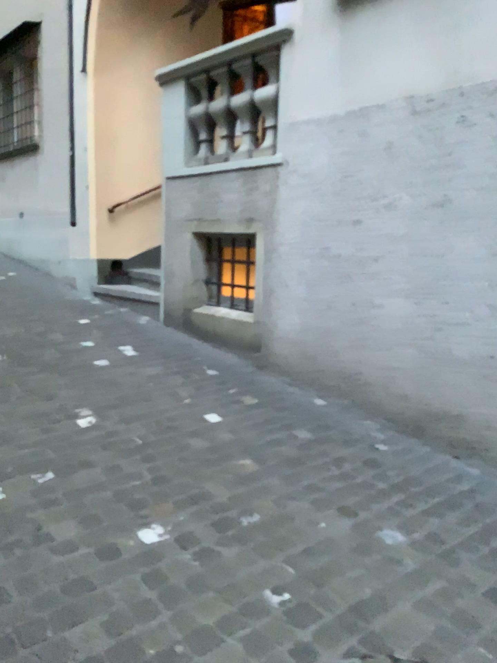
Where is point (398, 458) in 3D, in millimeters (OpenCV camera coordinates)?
(842, 747, 3008)

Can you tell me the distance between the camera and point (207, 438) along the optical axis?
9.98 ft

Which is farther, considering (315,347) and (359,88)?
(315,347)

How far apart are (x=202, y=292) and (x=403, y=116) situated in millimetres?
2382

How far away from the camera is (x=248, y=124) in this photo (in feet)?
13.9

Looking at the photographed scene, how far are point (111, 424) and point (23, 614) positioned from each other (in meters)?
1.39

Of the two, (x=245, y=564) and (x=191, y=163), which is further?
(x=191, y=163)

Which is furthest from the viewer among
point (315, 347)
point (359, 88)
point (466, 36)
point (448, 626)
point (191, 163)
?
point (191, 163)

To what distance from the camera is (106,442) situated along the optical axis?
9.39ft

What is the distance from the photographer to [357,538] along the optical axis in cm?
225

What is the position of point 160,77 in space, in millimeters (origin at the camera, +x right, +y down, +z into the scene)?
(-780, -2210, 4844)

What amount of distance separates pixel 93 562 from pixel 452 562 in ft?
4.61

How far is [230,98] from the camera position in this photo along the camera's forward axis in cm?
437

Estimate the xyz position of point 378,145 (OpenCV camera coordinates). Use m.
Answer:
(0.80, -1.10, 3.33)

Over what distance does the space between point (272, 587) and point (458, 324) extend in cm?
182

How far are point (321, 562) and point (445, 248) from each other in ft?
6.08

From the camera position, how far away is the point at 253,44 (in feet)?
13.3

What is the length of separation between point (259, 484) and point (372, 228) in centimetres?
175

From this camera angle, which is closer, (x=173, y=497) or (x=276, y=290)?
(x=173, y=497)

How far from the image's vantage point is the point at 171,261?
498 centimetres

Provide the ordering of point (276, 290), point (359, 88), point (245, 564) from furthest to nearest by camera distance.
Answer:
1. point (276, 290)
2. point (359, 88)
3. point (245, 564)

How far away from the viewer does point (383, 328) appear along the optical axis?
340 cm

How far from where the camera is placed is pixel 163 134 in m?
4.97
